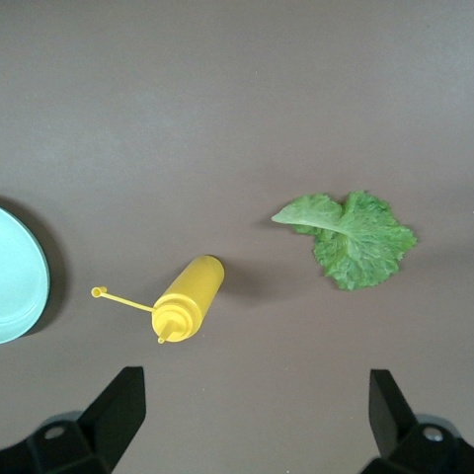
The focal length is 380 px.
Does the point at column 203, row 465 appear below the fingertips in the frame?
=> yes
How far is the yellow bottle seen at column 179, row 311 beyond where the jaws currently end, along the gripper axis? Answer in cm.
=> approximately 18.6 centimetres
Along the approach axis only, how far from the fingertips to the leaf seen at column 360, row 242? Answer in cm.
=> approximately 30.0 centimetres
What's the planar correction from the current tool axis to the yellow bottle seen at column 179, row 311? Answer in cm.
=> left 8.5 centimetres; down 2.9 centimetres
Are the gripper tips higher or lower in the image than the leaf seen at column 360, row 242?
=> lower
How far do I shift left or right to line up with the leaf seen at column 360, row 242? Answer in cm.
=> right 10.4 centimetres
